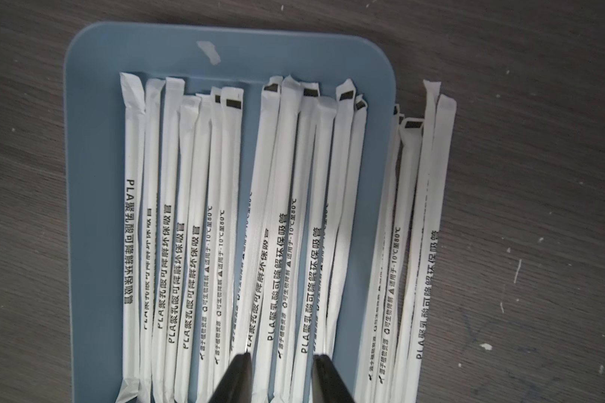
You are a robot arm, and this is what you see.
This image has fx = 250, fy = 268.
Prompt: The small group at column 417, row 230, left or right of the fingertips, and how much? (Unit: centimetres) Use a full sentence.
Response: With respect to the gripper tips, the lateral displacement of the small group at column 417, row 230 is 8.7 centimeters to the right.

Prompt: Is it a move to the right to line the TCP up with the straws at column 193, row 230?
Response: no

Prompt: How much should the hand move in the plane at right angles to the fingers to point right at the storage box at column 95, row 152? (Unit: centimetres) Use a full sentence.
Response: The horizontal and vertical correction to target the storage box at column 95, row 152 is 12.1 centimeters to the left and 5.5 centimeters up.

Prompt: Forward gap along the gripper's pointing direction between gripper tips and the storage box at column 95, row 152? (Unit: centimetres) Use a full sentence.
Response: Looking down the gripper's axis, the fingertips are behind the storage box at column 95, row 152 by 9.2 centimeters.

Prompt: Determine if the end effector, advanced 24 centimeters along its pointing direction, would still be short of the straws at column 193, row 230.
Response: no

